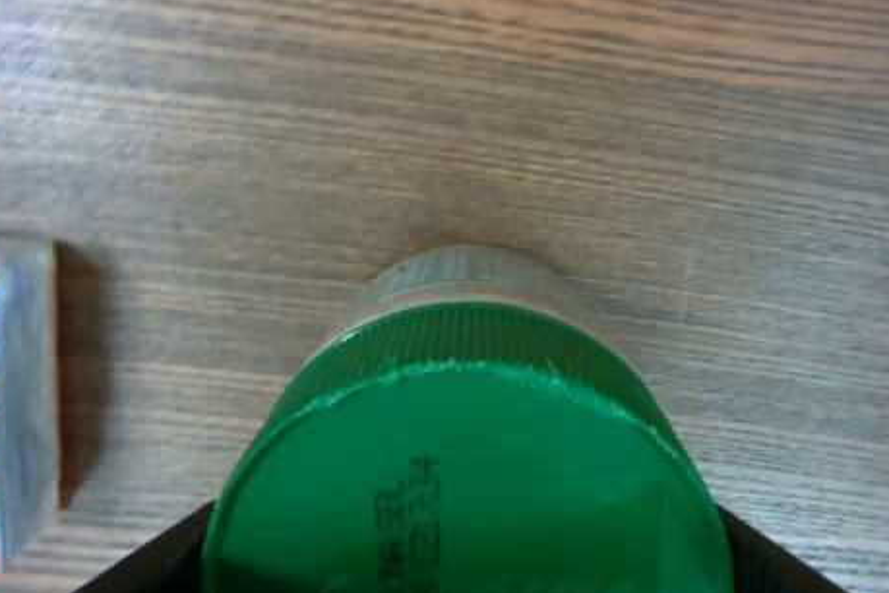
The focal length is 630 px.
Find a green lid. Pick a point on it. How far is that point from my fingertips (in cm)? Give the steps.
Where the fingertips would meet: pixel (463, 531), depth ≈ 9.5 cm
Green lid: pixel (463, 508), depth ≈ 7.3 cm
Ahead = object depth − fingertip depth = 7.3 − 9.5 = -2.2 cm
Right of the fingertips ≈ 0.0 cm
Down from the fingertips ≈ -1.1 cm
Distance = √(ahead² + right² + down²) = √((-2.2)² + 0.0² + (-1.1)²) = 2.5 cm
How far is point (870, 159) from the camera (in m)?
0.153
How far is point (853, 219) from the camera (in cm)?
15.6
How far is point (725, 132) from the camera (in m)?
0.150
